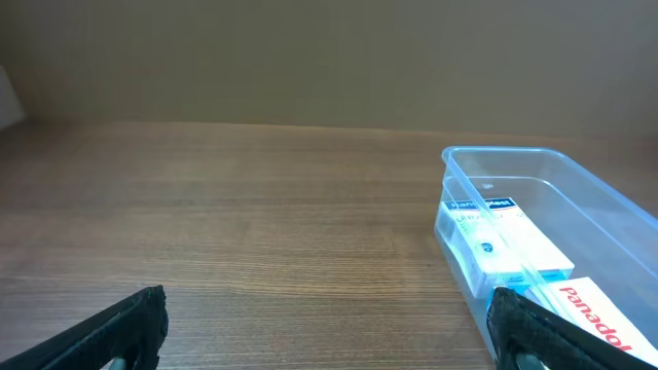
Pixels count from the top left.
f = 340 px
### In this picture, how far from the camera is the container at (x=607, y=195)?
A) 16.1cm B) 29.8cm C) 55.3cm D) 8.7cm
B) 29.8cm

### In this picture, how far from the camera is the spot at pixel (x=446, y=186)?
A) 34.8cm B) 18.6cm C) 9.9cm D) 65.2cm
A) 34.8cm

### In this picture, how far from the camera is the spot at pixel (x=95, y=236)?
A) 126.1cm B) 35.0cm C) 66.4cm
B) 35.0cm

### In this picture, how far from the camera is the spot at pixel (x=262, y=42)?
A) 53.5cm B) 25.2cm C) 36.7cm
A) 53.5cm

